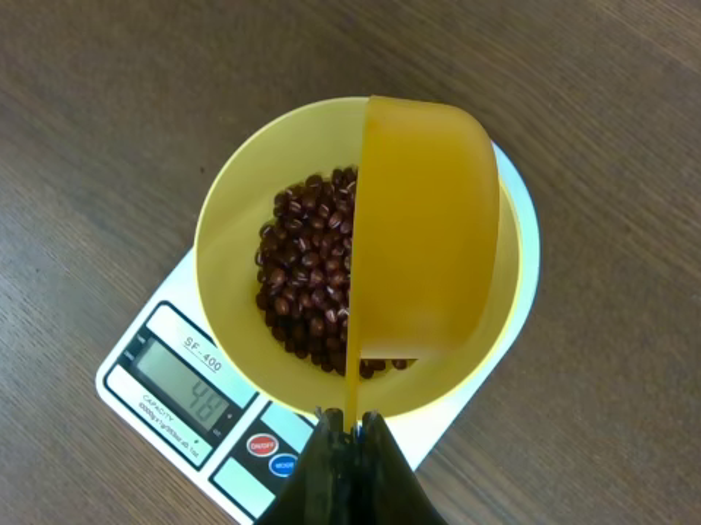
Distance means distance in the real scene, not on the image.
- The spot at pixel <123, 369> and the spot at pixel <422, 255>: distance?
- They're about 19.8 cm apart.
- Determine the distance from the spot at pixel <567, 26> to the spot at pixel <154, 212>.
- About 25.9 cm.
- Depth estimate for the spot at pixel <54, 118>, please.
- The camera is 28.1 cm from the spot at pixel <54, 118>.
